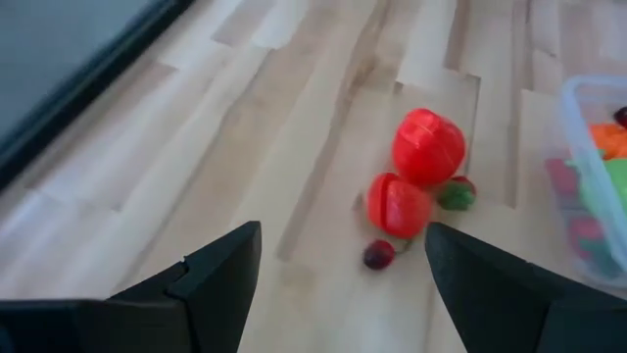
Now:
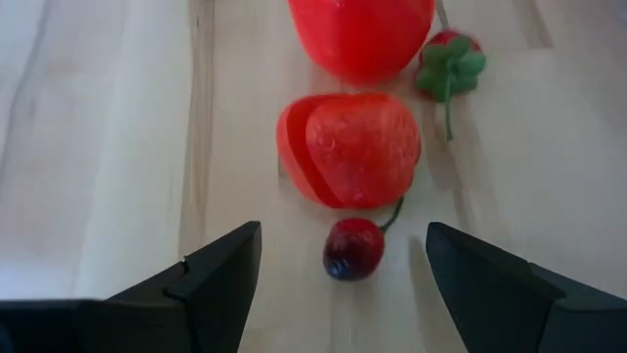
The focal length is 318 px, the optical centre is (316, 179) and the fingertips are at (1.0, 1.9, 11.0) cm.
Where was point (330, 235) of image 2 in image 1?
[368, 245]
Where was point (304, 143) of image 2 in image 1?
[386, 194]
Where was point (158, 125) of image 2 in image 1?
[300, 153]
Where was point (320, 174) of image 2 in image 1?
[386, 210]
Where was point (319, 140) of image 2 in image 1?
[393, 196]
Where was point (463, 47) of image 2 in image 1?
[467, 188]
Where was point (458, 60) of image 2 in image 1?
[462, 192]
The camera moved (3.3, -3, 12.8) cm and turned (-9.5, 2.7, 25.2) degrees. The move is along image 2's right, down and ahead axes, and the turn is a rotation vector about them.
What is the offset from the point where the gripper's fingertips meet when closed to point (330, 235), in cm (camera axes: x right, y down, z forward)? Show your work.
Same point in image 1: (368, 245)
Lens distortion: small
With the camera's turn undone = (368, 245) rotated by (9.5, -2.7, -25.2) degrees = (364, 168)
Shift in y = 168 − 235 = -67 px
Pixels from centre = 168 − 179 = -11 px
Depth = (focal length × move down − pixels from centre × move ahead) / shift = (318 × (-3) − (-11) × 12.8) / (-67) = (-954 − (-140.8)) / (-67) = -813.2 / (-67) = 12.1 cm
Right of the camera = (x − centre x) × depth / focal length = (330 − 316) × 12.1 / 318 = 0.5 cm
Down from the camera = (y − centre y) × depth / focal length = (235 − 179) × 12.1 / 318 = 2.1 cm
Offset = (right, down, depth) − fingertips = (0.5, 2.1, 12.1) − (1.0, 1.9, 11.0) = (-0.5, 0.2, 1.1) cm
If I closed now, would that point be between the fingertips? maybe
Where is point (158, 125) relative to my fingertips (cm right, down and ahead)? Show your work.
Same point in image 1: (300, 153)
Lens distortion: small
With the camera's turn undone = (300, 153) rotated by (9.5, -2.7, -25.2) degrees = (263, 113)
Shift in x = 263 − 158 = 105 px
Pixels from centre = 263 − 316 = -53 px
Depth = (focal length × move right − pixels from centre × move ahead) / shift = (318 × 3.3 − (-53) × 12.8) / 105 = (1049.4 − (-678.4)) / 105 = 1727.8 / 105 = 16.5 cm
Right of the camera = (x − centre x) × depth / focal length = (158 − 316) × 16.5 / 318 = -8.2 cm
Down from the camera = (y − centre y) × depth / focal length = (125 − 179) × 16.5 / 318 = -2.8 cm
Offset = (right, down, depth) − fingertips = (-8.2, -2.8, 16.5) − (1.0, 1.9, 11.0) = (-9.2, -4.7, 5.5) cm
If I closed now, would that point be between the fingertips? no
